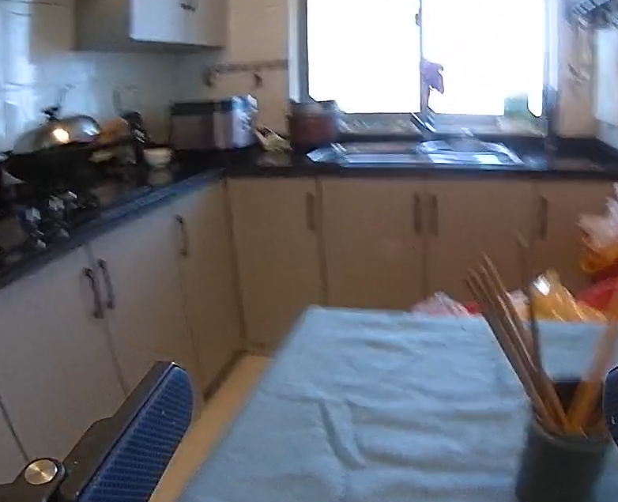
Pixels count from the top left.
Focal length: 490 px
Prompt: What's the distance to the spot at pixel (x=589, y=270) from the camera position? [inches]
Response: The spot at pixel (x=589, y=270) sits about 49.3 in away.

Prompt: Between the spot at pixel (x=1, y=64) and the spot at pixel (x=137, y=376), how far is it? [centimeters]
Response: roughly 105.1 cm

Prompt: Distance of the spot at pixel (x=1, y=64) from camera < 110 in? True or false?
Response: True.

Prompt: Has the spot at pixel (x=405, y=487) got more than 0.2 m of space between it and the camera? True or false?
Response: True.

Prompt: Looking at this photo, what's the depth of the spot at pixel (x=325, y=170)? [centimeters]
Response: It's about 163.4 cm away.

